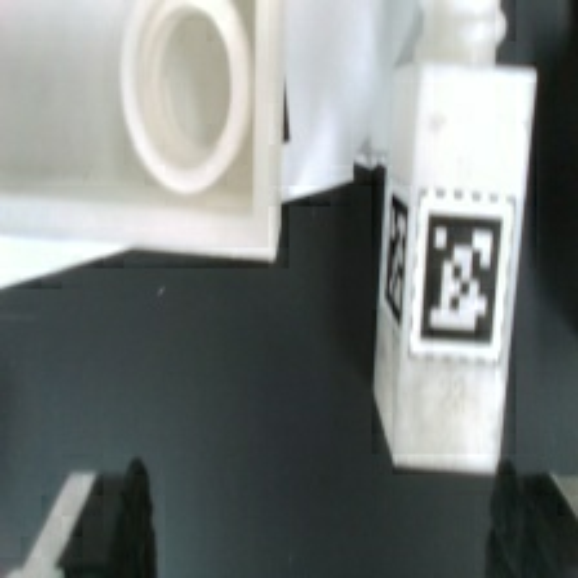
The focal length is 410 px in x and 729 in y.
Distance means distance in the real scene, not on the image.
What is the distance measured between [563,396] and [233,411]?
0.12 meters

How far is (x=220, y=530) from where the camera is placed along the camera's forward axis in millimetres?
157

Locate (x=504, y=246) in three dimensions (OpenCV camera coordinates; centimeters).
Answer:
(5.7, -0.6, 11.1)

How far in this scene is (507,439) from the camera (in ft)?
0.49

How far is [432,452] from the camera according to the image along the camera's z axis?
4.64 inches

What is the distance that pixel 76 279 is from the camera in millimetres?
145

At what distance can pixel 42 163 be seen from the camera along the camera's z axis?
0.14m

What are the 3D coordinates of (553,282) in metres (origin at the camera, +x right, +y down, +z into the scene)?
(0.091, 0.000, 0.142)

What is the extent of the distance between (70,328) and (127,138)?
4.7 cm

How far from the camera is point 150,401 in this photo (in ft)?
0.49

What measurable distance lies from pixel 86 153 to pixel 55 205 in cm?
2.8

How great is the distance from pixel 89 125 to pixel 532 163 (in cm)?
14.7

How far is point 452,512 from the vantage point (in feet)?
0.50

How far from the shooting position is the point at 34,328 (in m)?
0.15

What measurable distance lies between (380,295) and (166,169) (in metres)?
0.07

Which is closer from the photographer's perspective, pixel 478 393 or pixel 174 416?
pixel 478 393

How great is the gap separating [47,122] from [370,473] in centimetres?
13.0

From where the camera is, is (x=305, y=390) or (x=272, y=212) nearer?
(x=272, y=212)

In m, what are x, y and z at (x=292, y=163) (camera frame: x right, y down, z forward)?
(0.000, -0.023, 0.138)

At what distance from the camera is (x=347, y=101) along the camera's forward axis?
0.14m

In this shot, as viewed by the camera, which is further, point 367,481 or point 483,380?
point 367,481
